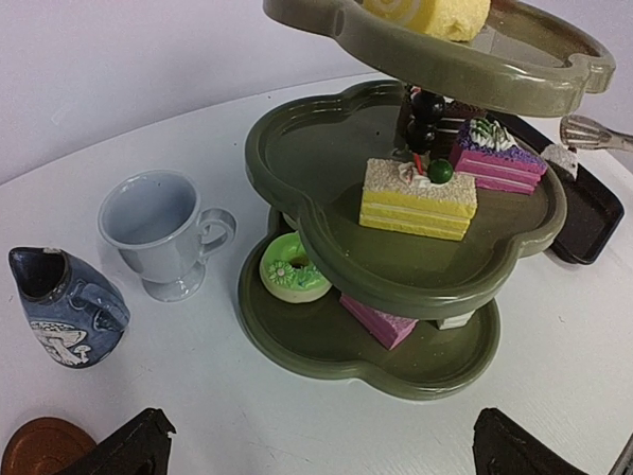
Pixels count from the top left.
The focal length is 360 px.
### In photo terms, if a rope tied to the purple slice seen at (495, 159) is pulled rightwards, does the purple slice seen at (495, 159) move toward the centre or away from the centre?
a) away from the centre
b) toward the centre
a)

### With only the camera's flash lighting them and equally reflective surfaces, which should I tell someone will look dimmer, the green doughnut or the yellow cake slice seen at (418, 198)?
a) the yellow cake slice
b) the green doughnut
b)

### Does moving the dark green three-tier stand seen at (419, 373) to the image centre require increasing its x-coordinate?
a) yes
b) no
b)

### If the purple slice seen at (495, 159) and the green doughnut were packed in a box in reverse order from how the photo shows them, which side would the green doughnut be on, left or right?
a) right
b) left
a)

